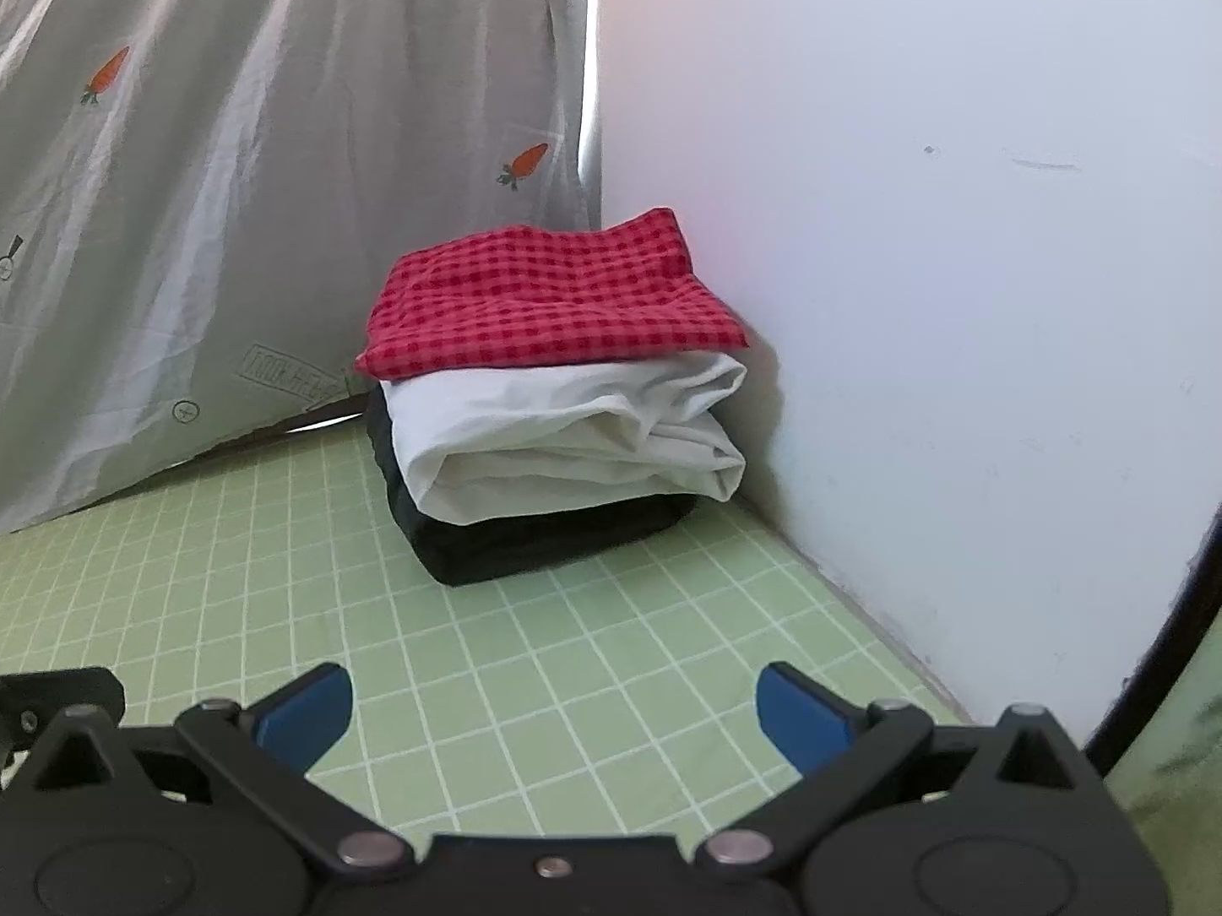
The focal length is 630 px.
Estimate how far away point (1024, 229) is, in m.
0.208
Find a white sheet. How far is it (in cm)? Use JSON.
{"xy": [487, 442], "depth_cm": 36.7}
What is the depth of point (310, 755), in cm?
10.2
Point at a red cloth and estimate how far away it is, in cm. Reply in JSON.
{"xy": [539, 283], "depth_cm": 49.3}
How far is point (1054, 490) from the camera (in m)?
0.233
